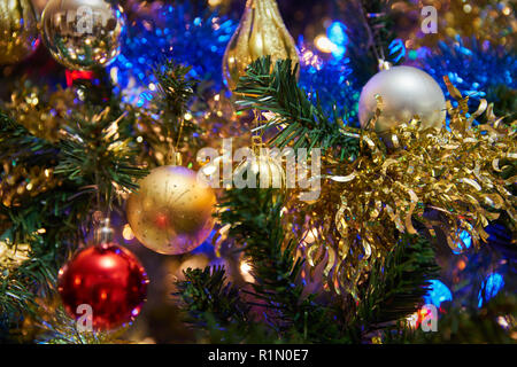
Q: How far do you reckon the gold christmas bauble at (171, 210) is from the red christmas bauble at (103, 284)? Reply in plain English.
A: The direct distance between the gold christmas bauble at (171, 210) and the red christmas bauble at (103, 284) works out to 6.9 cm.
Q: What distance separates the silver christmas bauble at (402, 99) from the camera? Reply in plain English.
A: The distance between the camera and the silver christmas bauble at (402, 99) comes out to 48.5 cm.
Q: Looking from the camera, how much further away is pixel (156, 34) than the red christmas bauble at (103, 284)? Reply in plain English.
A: The additional distance from the camera to pixel (156, 34), beyond the red christmas bauble at (103, 284), is 10.2 cm.
